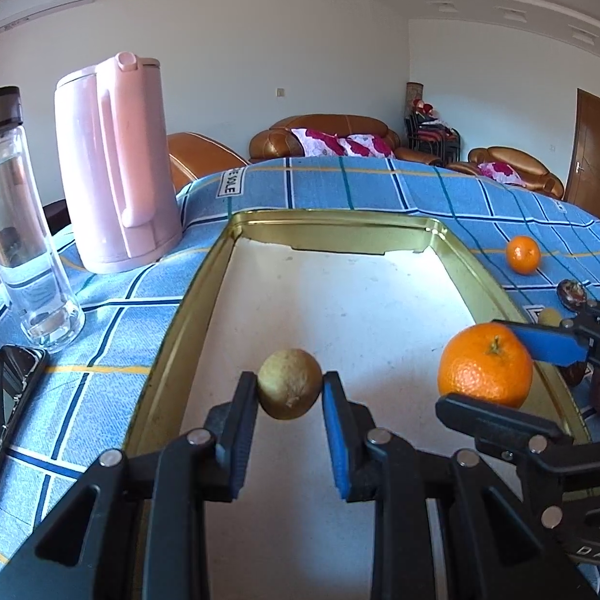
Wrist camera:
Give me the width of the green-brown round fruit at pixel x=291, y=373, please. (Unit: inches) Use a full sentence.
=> The green-brown round fruit at pixel x=291, y=373 has a width of 0.9 inches.
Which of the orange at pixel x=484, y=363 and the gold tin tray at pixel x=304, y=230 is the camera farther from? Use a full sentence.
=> As for the orange at pixel x=484, y=363 and the gold tin tray at pixel x=304, y=230, the farther away is the gold tin tray.
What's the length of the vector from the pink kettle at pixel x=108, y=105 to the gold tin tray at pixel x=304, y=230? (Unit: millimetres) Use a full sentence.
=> The segment joining the pink kettle at pixel x=108, y=105 and the gold tin tray at pixel x=304, y=230 has a length of 215 millimetres.
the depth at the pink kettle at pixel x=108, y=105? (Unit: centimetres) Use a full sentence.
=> The range from the camera to the pink kettle at pixel x=108, y=105 is 16.9 centimetres.
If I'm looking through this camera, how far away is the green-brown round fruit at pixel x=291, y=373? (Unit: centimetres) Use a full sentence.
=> The camera is separated from the green-brown round fruit at pixel x=291, y=373 by 10.7 centimetres.
